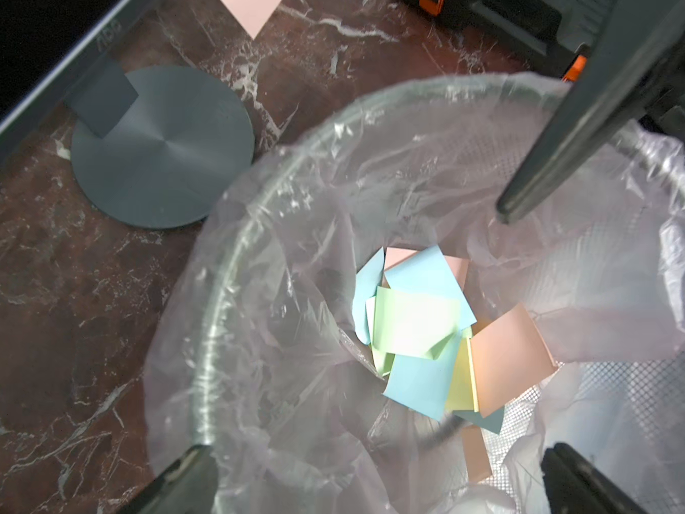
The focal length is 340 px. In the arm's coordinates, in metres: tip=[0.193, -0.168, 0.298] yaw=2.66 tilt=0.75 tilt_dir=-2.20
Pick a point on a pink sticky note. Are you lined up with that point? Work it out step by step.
Pink sticky note: at (509, 351)
Where the gripper would land if lowered vertically: (344, 389)
Error right in the image ≈ 0.120 m
Error up in the image ≈ 0.032 m
Image right, in the arm's axes = (cos(yaw), sin(yaw)) = (cos(2.66), sin(2.66)) = (-0.886, 0.463)
Image up, in the arm's axes = (-sin(yaw), cos(yaw)) = (-0.463, -0.886)
Move = error right * image right + error up * image up = 0.120 * (-0.886, 0.463) + 0.032 * (-0.463, -0.886) = (-0.121, 0.027) m
Goal = tip + move = (0.193, -0.168) + (-0.121, 0.027) = (0.072, -0.141) m
Length of the move = sqrt((-0.121)^2 + 0.027^2) = 0.124 m
Lined up (within 0.02 m)? 0.124 >= 0.02, so no
